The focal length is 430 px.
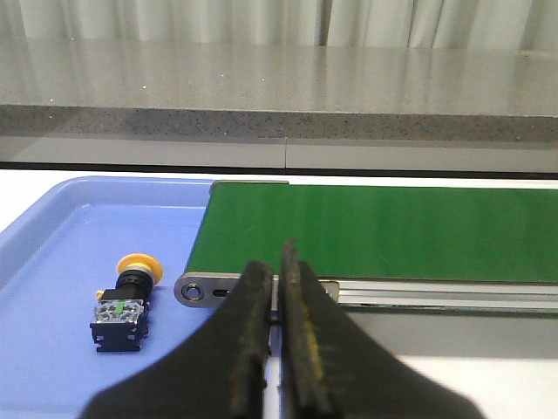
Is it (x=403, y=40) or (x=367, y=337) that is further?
(x=403, y=40)

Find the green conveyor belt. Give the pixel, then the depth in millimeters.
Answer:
(375, 230), 359 millimeters

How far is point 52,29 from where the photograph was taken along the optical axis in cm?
110.4

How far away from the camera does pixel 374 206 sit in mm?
399

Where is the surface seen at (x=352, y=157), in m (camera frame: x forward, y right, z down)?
(0.610, 0.104, -0.046)

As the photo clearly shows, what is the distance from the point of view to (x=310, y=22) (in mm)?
1102

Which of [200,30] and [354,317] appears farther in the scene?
[200,30]

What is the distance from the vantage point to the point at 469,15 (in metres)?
1.101

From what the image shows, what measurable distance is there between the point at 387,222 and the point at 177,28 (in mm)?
943

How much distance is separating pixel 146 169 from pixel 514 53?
999mm

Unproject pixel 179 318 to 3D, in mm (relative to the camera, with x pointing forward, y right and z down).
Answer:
(359, -84, 107)

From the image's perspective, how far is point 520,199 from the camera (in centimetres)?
41.2

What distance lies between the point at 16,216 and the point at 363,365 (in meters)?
0.530

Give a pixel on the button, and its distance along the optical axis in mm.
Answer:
(122, 307), 328 mm

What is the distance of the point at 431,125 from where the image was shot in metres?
0.582

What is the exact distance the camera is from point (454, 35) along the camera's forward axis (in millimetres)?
1118

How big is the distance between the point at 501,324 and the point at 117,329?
1.014 ft

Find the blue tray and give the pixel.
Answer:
(52, 263)

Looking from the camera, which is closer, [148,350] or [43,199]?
[148,350]

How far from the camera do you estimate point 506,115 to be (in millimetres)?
579
